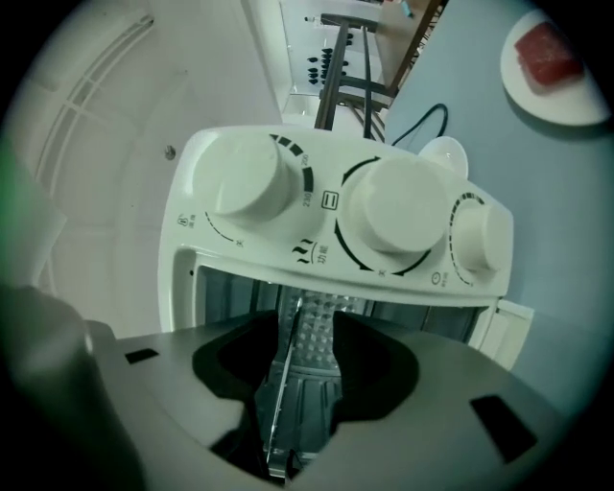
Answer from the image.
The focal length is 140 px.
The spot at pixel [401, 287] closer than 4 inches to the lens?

Yes

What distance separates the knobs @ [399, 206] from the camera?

2.2 inches

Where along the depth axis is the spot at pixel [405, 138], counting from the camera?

11.0 inches

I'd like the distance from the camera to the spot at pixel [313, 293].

12.2 inches

